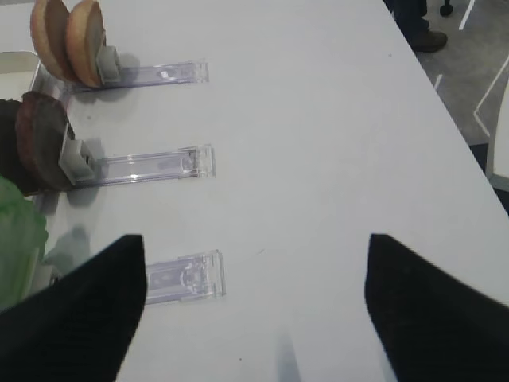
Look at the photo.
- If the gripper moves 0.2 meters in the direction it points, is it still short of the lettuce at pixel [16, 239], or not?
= no
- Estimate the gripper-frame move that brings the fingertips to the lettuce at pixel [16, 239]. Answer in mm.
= left: 146 / down: 55 / forward: 106
